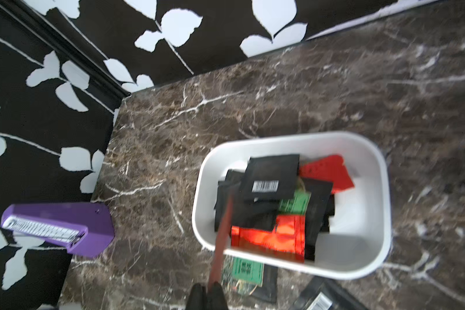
Input: Give your best guess for how wide the black tea bag at 269,179 is. Answer in meters.
Output: 0.078 meters.
Input: Depth estimate for the reddish sachet at 327,169, please. Answer in meters.
Output: 0.276 meters.
Input: Please estimate how far the reddish sachet at 327,169 lies from the black tea bag at 269,179. Answer in meters.
Output: 0.081 meters.
Input: Camera distance of the black tea bag at 269,179, in meters?
Output: 0.285 meters.
